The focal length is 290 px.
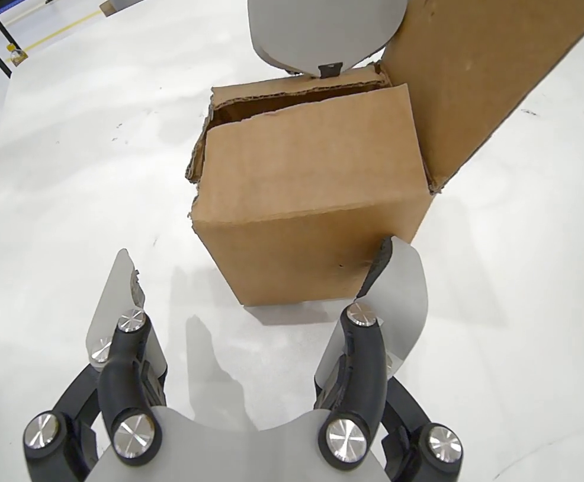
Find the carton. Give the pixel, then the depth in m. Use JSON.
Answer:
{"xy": [304, 192], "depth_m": 0.098}

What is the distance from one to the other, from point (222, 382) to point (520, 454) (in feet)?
0.454

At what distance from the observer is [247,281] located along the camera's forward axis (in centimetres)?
13.5

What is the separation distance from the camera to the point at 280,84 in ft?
0.421

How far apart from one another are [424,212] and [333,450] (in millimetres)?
78

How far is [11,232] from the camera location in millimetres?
211

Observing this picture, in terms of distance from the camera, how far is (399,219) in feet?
0.334

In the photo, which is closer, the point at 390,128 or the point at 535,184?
the point at 390,128

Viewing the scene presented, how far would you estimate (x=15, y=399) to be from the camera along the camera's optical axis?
0.467ft

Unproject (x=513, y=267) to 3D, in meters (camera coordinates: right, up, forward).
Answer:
(0.119, -0.015, 0.163)

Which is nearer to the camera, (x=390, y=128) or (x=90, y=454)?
(x=90, y=454)

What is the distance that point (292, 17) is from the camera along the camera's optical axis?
104 mm

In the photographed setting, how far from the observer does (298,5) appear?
0.334 ft

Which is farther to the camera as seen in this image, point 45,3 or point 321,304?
point 45,3

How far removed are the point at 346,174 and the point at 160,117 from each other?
24.6 centimetres

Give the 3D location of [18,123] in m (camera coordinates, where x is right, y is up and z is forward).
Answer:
(-0.343, 0.149, 0.301)

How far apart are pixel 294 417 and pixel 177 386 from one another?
0.064 meters

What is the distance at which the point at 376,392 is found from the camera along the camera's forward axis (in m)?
0.068
